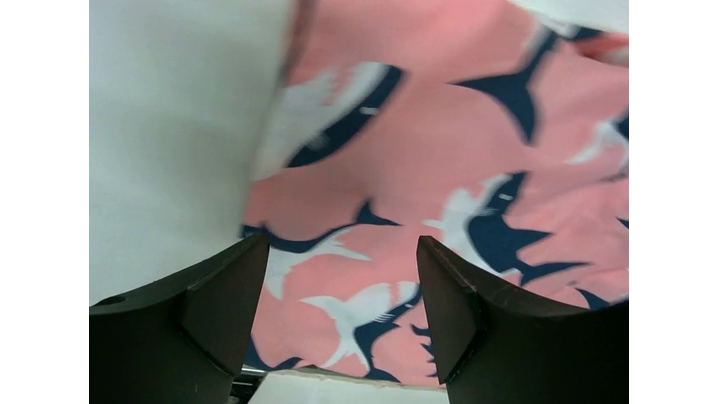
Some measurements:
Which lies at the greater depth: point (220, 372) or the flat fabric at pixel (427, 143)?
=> the flat fabric at pixel (427, 143)
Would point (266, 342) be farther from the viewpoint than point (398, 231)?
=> yep
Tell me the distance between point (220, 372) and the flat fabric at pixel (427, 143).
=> 15.5 centimetres
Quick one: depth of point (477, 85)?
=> 17.9 centimetres
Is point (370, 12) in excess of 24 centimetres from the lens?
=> nope
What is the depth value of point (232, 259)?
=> 11.1 centimetres
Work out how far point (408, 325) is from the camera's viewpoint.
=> 31.7 centimetres
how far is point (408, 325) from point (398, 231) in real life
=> 12.9 centimetres
